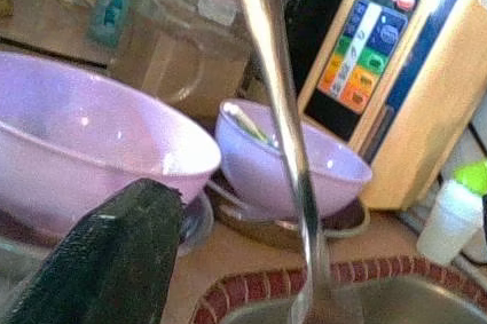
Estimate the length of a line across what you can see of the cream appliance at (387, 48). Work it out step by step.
Real size ≈ 17.7 cm
Endpoints: (331, 22), (483, 93)
Size in the image = √((483 - 331)² + (93 - 22)²) = 168 px
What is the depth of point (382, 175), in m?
0.449
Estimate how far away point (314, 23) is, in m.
0.506
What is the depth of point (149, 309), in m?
0.081
